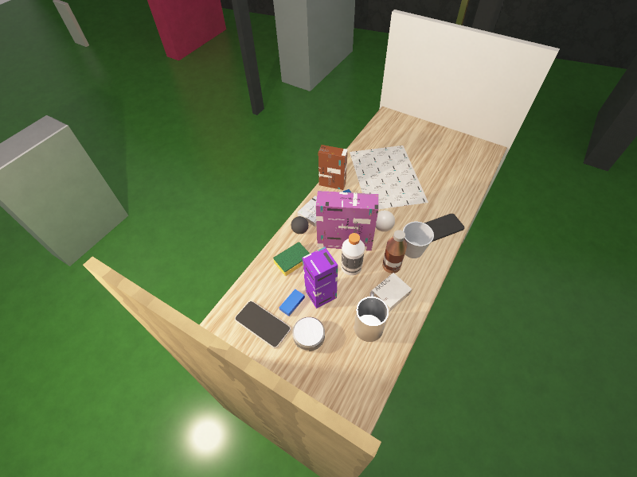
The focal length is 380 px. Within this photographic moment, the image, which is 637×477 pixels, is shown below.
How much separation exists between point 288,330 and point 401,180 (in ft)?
2.22

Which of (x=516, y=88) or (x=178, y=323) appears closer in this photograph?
(x=178, y=323)

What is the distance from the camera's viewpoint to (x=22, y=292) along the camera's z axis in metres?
1.83

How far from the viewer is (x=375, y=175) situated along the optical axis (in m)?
1.36

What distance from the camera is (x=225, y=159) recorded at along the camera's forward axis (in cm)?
235.1

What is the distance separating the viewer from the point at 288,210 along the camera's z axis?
2098 mm

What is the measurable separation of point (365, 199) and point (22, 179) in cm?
143.0

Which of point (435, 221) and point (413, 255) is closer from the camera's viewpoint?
point (413, 255)

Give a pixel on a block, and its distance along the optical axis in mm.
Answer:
[291, 302], 1054 mm

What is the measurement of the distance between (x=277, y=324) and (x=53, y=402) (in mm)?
1159

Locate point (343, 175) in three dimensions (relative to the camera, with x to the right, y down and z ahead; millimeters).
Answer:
(84, -212, 1266)

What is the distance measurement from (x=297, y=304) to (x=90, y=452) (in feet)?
3.52

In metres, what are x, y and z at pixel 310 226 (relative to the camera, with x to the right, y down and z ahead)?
(-0.027, -0.040, 1.234)

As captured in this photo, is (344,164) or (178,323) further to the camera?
(344,164)

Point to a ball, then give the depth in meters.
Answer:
[299,225], 1.172 meters

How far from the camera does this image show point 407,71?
1436 mm

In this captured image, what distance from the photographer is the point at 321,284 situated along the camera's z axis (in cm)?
96.4

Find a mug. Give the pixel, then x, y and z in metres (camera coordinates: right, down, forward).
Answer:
(370, 315), at (0.143, 0.211, 1.042)

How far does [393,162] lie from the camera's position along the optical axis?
55.16 inches

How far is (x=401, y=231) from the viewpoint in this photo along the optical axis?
1018 millimetres

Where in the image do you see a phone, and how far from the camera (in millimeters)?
(263,324), 1027 millimeters
